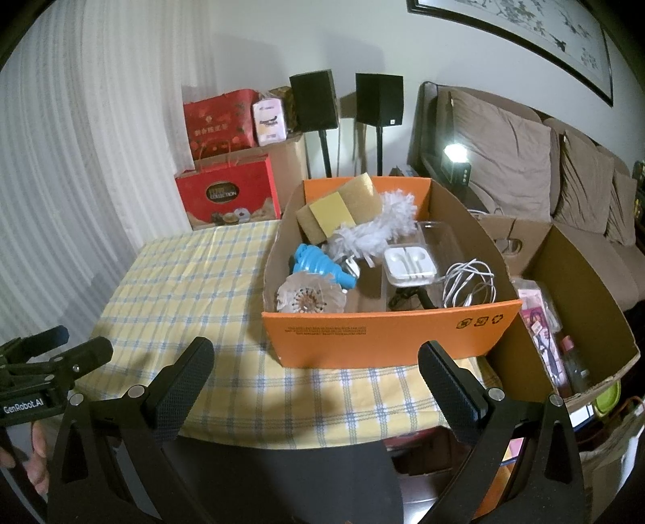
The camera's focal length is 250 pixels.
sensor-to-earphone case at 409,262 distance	27.5 centimetres
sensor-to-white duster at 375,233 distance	32.2 centimetres
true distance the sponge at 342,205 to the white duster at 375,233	6.3 centimetres
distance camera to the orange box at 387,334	19.6 centimetres
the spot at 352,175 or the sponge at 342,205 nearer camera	the sponge at 342,205
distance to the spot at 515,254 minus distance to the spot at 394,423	19.9 centimetres
